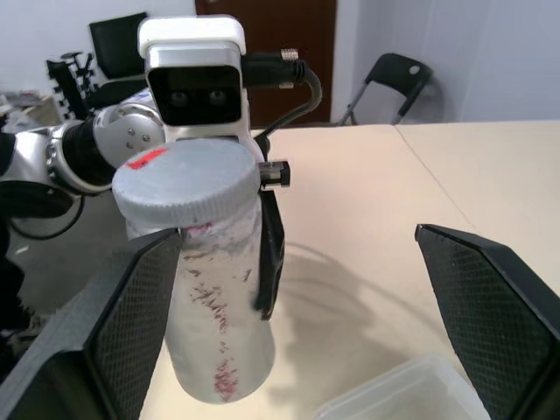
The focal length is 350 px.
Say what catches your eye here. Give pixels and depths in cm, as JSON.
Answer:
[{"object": "box", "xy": [411, 394], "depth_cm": 24.5}]

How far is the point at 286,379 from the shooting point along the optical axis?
0.884 feet

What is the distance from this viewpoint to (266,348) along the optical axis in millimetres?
152

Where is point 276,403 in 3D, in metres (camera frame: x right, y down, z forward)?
(0.003, 0.147, 0.254)

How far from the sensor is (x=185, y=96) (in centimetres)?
16.1

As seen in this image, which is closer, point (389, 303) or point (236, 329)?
point (236, 329)

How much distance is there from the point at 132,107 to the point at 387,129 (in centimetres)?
54.2

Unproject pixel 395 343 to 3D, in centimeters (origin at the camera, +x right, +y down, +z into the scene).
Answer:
(10.5, 11.7, 29.1)

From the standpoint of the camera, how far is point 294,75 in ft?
0.55

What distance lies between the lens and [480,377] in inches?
2.84

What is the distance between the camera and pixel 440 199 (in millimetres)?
473

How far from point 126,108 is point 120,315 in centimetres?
22.8

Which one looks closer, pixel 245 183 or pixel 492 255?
pixel 492 255

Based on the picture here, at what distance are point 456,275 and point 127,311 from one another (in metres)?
0.07

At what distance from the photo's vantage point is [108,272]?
0.07 metres

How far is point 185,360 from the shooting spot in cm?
13.6

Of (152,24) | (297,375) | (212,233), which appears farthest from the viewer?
(297,375)

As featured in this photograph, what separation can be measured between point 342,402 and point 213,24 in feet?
0.82
